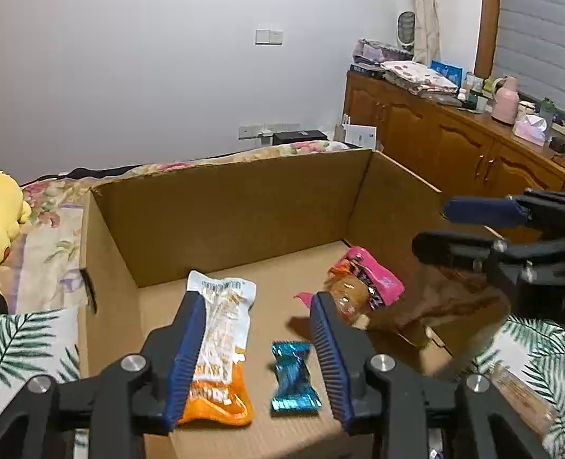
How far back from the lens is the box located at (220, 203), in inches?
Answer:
Depth: 12.2 in.
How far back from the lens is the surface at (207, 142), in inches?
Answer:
Depth: 76.5 in.
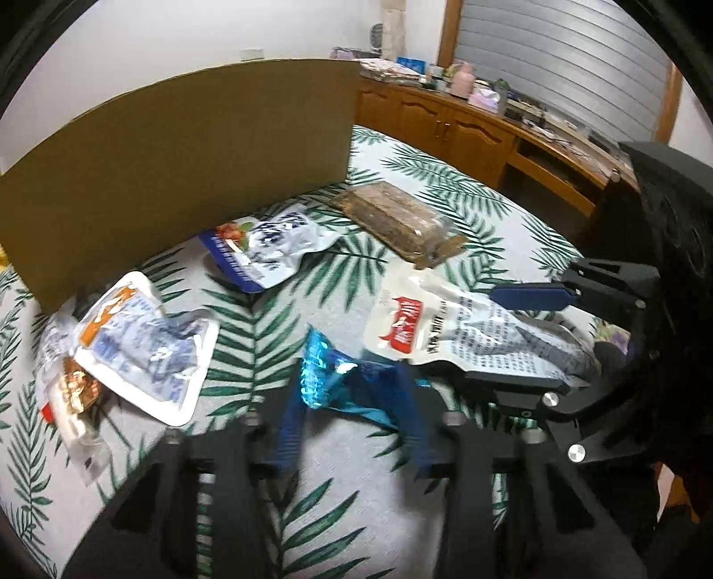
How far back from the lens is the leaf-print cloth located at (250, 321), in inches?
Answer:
Depth: 5.7 in.
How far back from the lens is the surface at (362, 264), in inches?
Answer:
Depth: 7.2 in.
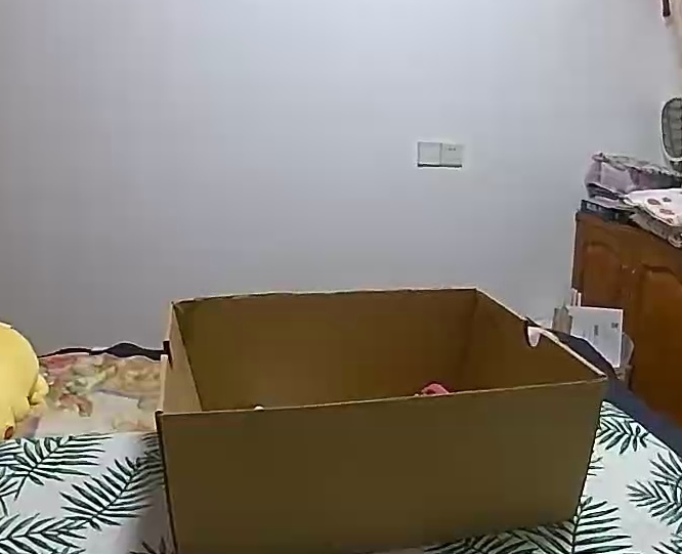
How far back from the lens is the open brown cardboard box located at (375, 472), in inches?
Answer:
Depth: 15.3 in.
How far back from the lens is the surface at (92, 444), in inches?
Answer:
Depth: 21.5 in.
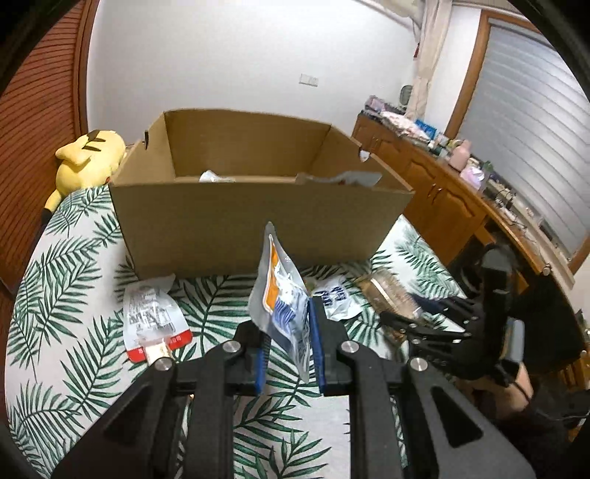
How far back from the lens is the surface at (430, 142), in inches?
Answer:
Depth: 56.9 in.
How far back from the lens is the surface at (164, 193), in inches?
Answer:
Depth: 5.7 in.
